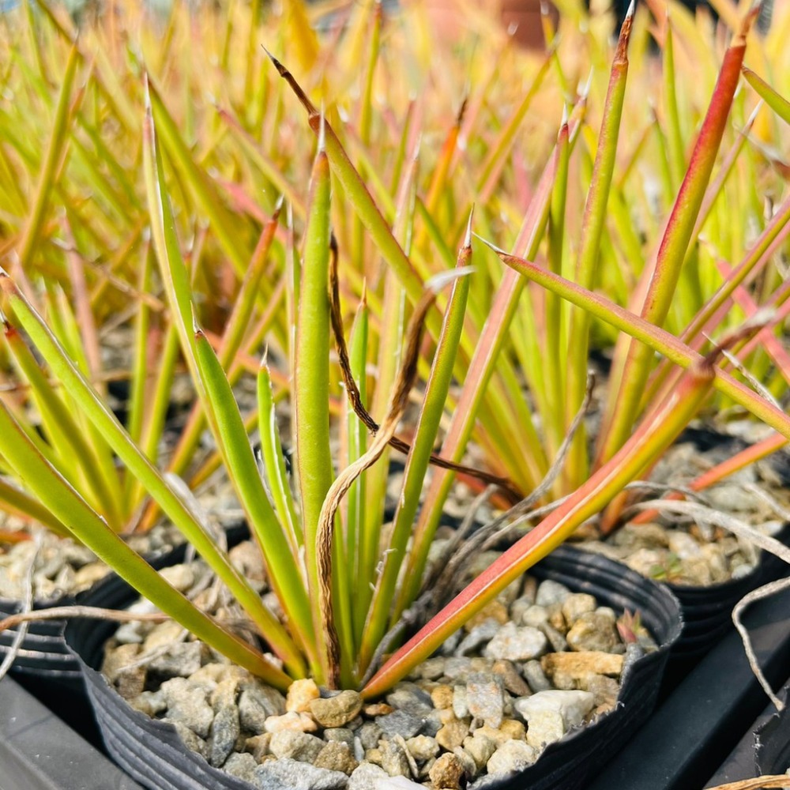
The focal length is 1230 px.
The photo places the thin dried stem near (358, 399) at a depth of 21.0 centimetres.
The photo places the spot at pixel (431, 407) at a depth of 23.7 centimetres.
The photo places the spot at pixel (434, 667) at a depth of 27.6 centimetres.
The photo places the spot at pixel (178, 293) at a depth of 25.4 centimetres.
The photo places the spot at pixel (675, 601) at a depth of 27.2 centimetres.
